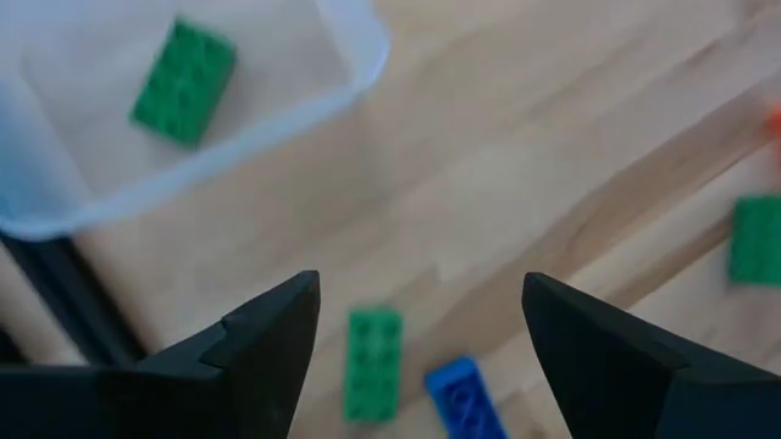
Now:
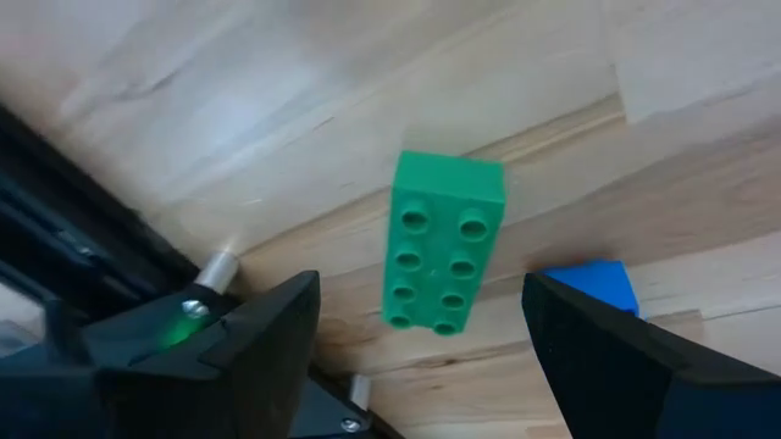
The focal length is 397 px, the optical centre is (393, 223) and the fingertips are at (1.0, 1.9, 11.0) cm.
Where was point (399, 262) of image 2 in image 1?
[357, 360]
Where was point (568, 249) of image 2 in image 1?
[441, 356]
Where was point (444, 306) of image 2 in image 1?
[382, 392]
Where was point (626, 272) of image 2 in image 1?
[476, 367]
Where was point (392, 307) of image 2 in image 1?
[351, 401]
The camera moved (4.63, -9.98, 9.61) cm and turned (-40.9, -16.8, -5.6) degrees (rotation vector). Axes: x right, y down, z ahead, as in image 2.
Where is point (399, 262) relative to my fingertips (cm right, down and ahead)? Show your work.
Match in image 1: (357, 360)
Lens distortion: small
With the camera's turn undone = (357, 360) rotated by (40.9, 16.8, 5.6) degrees = (481, 64)
Parallax in y = 64 - 262 = -198 px
Pixels from centre = 64 - 223 = -159 px
Depth = (focal length · move down - pixels from centre · move ahead) / parallax = (397 · (-9.98) - (-159) · 9.61) / (-198) = (-3962.06 - (-1527.99)) / (-198) = -2434.07 / (-198) = 12.3 cm
Right of the camera = (x - centre x) · depth / focal length = (399 - 393) · 12.3 / 397 = 0.2 cm
Down from the camera = (y - centre y) · depth / focal length = (262 - 223) · 12.3 / 397 = 1.2 cm
Offset = (right, down, depth) - fingertips = (0.2, 1.2, 12.3) - (1.0, 1.9, 11.0) = (-0.8, -0.7, 1.3) cm
Is that point where the fingertips would close? maybe
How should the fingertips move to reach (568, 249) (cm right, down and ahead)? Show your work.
Match in image 1: (441, 356)
Lens distortion: small
With the camera's turn undone = (441, 356) rotated by (40.9, 16.8, 5.6) degrees = (575, 68)
Parallax in y = 68 - 249 = -181 px
Pixels from centre = 68 - 223 = -155 px
Depth = (focal length · move down - pixels from centre · move ahead) / parallax = (397 · (-9.98) - (-155) · 9.61) / (-181) = (-3962.06 - (-1489.55)) / (-181) = -2472.51 / (-181) = 13.7 cm
Right of the camera = (x - centre x) · depth / focal length = (568 - 393) · 13.7 / 397 = 6.0 cm
Down from the camera = (y - centre y) · depth / focal length = (249 - 223) · 13.7 / 397 = 0.9 cm
Offset = (right, down, depth) - fingertips = (6.0, 0.9, 13.7) - (1.0, 1.9, 11.0) = (5.0, -1.0, 2.7) cm
Is that point where the fingertips would close? no
